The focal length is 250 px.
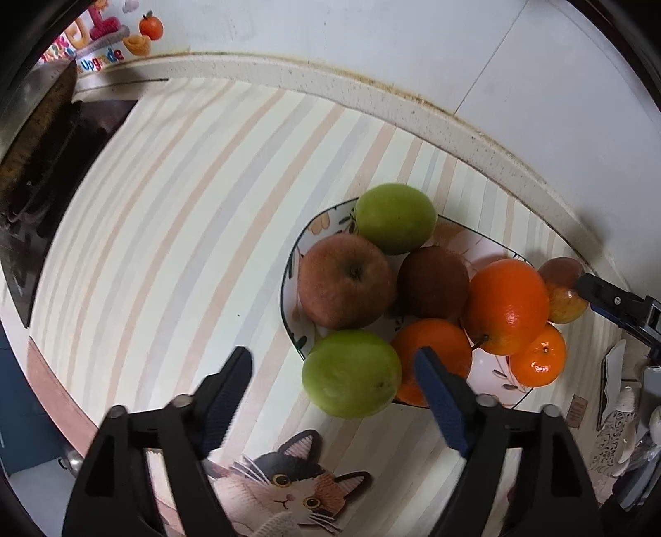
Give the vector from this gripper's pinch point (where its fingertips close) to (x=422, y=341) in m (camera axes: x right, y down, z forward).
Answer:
(0.056, 0.003, 0.017)

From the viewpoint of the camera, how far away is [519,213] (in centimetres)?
25.0

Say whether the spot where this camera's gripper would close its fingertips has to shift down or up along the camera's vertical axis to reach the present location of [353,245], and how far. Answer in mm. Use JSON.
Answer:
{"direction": "up", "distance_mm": 55}

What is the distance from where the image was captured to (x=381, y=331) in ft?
0.66

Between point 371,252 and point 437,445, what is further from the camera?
point 437,445

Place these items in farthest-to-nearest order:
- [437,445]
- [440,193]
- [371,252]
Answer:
[440,193]
[437,445]
[371,252]

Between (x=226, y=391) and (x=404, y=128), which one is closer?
(x=226, y=391)

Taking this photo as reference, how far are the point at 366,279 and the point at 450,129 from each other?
0.21 meters

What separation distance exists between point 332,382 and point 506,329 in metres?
0.13

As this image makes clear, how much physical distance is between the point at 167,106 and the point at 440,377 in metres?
0.42

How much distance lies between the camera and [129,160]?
0.713 ft

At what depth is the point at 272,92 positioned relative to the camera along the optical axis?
249mm

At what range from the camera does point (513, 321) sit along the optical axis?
147 mm

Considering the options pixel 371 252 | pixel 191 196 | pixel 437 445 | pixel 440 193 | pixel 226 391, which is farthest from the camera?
pixel 440 193

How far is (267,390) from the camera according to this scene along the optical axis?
191mm

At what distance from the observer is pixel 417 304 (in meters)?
0.17

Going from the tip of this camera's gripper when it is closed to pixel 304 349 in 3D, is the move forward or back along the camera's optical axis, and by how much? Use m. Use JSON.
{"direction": "forward", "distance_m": 0.043}

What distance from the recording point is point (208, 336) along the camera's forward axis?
0.19m

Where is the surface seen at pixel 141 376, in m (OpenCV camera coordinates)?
(-0.183, 0.092, 0.179)

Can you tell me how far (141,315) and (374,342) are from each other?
212 millimetres

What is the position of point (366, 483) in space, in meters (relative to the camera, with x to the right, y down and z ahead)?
(0.032, 0.191, 0.180)

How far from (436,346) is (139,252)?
0.27 meters

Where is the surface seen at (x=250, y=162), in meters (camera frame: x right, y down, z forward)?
(-0.083, -0.119, 0.228)

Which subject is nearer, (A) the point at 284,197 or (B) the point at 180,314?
(B) the point at 180,314

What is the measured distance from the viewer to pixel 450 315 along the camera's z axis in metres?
0.17

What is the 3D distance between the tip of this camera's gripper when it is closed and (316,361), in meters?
0.01

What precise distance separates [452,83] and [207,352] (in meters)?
0.34
